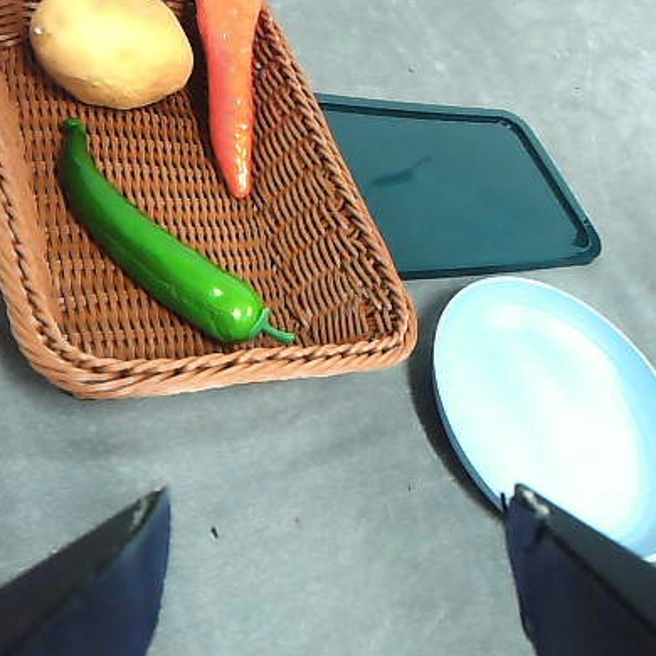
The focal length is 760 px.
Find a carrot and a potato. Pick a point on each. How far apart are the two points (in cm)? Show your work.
Carrot: pixel (231, 63), depth ~ 44.4 cm
Potato: pixel (111, 41), depth ~ 39.9 cm
Difference across the image ~ 5.6 cm
Depth difference = 44.4 - 39.9 = 4.5 cm
Total distance = sqrt(difference across the image**2 + depth difference**2) = sqrt(5.6**2 + 4.5**2) = 7.2 cm
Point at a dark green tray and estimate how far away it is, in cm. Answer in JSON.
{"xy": [454, 189], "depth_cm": 57.1}
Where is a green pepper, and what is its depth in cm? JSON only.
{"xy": [152, 256], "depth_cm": 36.6}
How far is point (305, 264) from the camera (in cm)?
42.7
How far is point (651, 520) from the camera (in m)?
0.47
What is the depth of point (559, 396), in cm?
50.3
